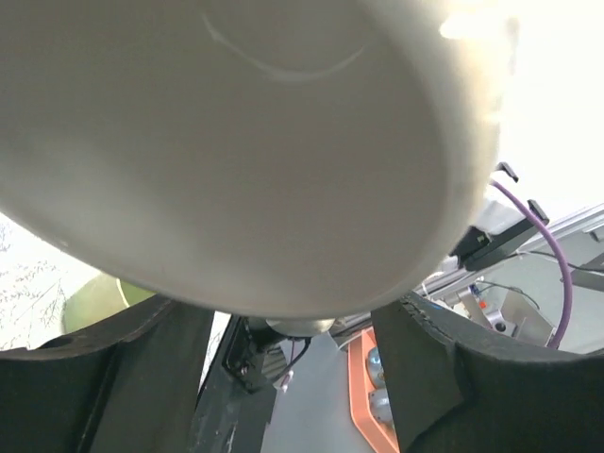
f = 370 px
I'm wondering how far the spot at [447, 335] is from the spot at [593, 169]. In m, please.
0.853 meters
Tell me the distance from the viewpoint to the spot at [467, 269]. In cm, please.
48.4 centimeters
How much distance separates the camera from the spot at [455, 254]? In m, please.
0.485 meters
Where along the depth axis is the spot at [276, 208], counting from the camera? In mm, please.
88 millimeters
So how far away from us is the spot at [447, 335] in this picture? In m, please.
0.080 meters
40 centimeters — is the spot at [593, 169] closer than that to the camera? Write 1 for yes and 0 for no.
0
